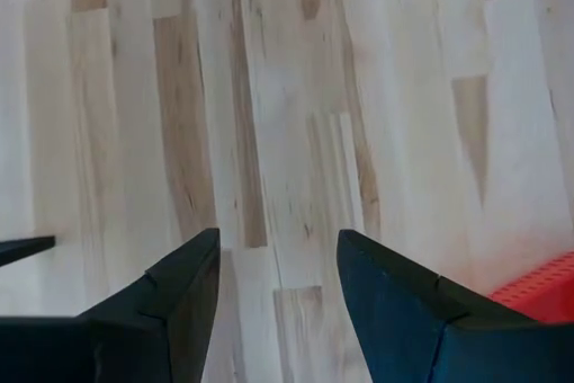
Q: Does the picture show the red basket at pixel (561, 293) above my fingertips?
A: no
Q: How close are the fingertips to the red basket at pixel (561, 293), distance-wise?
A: 32.7 cm
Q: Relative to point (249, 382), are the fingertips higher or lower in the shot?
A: higher
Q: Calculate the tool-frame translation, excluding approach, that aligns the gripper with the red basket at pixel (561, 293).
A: right by 25.1 cm / down by 13.6 cm
